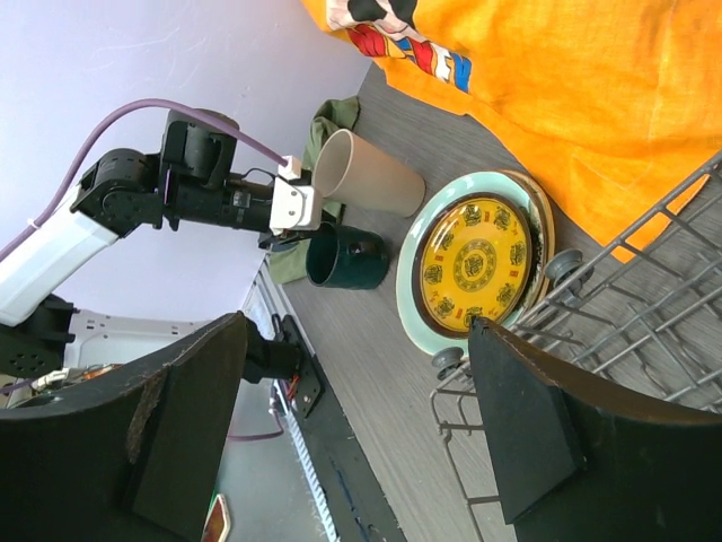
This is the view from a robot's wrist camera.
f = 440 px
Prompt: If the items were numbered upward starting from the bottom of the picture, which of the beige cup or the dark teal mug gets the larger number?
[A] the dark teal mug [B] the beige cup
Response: B

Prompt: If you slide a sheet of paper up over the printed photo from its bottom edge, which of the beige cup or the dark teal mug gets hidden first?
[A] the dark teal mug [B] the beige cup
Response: A

